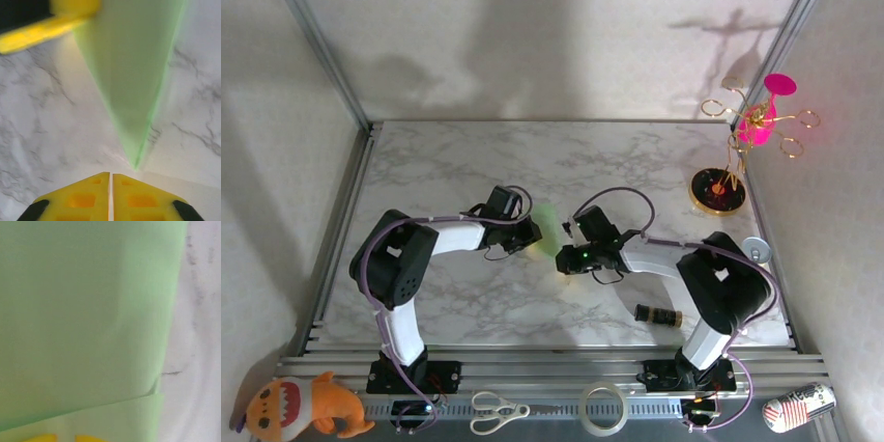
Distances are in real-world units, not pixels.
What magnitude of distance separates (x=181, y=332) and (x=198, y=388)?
0.038 meters

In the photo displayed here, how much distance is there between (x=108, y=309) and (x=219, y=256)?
6.8 centimetres

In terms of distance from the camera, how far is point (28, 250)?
0.074m

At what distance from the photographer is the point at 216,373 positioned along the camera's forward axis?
167 millimetres

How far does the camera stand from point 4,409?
7.8 centimetres

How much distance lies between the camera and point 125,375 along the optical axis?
0.369ft

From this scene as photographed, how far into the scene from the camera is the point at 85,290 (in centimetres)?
9.0

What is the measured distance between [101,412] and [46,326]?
4.1 cm

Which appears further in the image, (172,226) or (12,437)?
(172,226)

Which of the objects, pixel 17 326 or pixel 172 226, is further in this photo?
pixel 172 226

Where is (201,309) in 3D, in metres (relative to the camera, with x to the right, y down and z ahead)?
(0.039, -0.009, 0.140)

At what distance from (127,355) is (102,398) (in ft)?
0.059

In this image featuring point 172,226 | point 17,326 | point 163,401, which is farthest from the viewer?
point 163,401

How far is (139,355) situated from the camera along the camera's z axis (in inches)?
4.56

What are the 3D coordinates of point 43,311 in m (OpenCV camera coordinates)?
(-0.018, -0.005, 0.081)

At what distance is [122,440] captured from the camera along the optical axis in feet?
0.389

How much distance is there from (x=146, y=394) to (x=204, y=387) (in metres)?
0.049

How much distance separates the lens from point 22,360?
0.259ft

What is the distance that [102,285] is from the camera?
94 millimetres

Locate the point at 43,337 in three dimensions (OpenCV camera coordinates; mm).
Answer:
(-18, 2, 82)

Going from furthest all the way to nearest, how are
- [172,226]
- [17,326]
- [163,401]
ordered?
1. [163,401]
2. [172,226]
3. [17,326]

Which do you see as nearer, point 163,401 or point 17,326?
point 17,326

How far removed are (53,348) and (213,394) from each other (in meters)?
0.115
